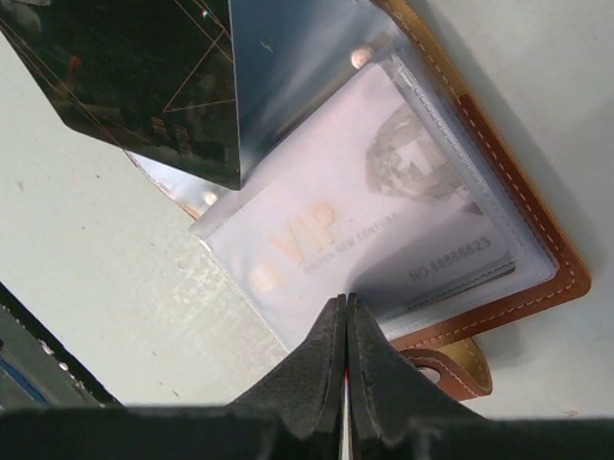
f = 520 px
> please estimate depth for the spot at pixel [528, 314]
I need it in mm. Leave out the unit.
133
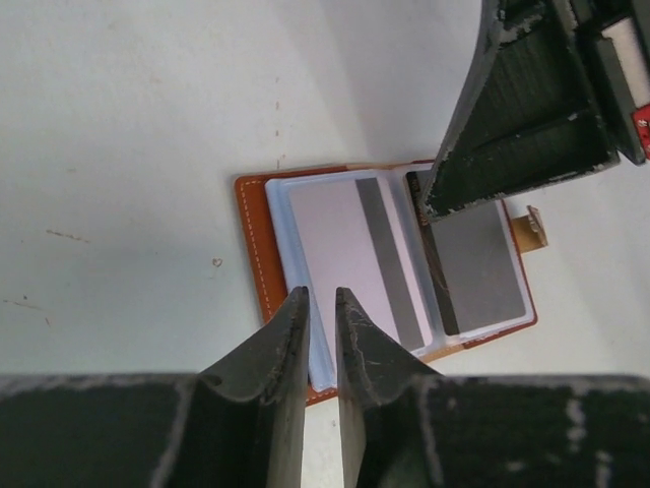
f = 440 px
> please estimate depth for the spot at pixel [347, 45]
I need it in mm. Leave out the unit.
247
